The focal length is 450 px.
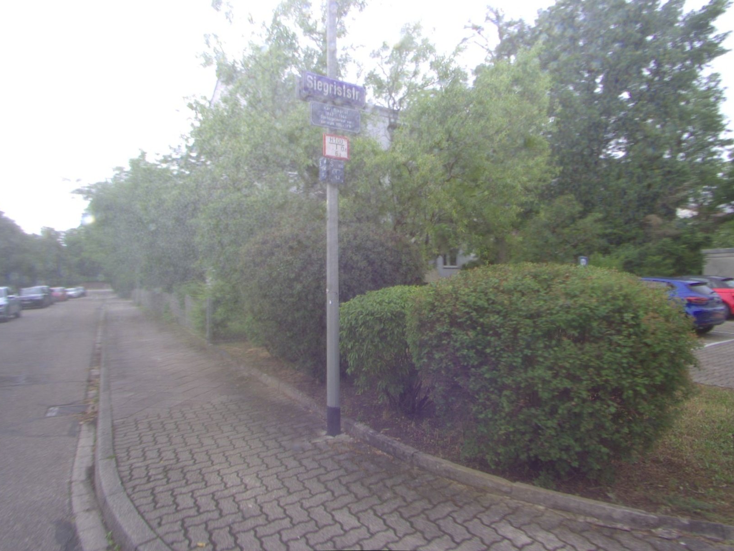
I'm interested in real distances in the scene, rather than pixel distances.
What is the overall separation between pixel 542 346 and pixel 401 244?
3.14m

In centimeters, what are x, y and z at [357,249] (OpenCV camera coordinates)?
(-11, -29, 521)

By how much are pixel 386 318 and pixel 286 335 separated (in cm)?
186

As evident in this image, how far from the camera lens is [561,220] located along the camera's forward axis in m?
15.8

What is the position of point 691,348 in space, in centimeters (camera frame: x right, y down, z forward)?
(192, 41, 268)

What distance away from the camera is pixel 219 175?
6.91m

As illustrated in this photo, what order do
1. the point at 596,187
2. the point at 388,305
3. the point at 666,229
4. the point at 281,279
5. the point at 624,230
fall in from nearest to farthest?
1. the point at 388,305
2. the point at 281,279
3. the point at 666,229
4. the point at 624,230
5. the point at 596,187

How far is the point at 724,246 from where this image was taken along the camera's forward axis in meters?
24.4

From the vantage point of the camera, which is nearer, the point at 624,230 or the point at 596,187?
the point at 624,230

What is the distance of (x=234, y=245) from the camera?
7.84 metres

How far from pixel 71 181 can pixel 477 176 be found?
16376mm

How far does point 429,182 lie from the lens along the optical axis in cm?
602

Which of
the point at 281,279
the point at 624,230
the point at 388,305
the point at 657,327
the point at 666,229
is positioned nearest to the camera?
the point at 657,327

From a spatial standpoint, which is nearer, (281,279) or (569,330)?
(569,330)

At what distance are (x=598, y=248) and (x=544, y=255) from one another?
731 cm

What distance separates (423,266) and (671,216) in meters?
20.9

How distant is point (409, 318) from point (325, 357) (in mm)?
2546

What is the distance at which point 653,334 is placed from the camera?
8.54 ft

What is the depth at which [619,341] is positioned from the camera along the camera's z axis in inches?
103

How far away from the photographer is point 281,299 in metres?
5.13

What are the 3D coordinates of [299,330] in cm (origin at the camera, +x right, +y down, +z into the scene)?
(-88, 69, 583)

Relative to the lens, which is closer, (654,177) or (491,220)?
(491,220)

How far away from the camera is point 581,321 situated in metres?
2.66
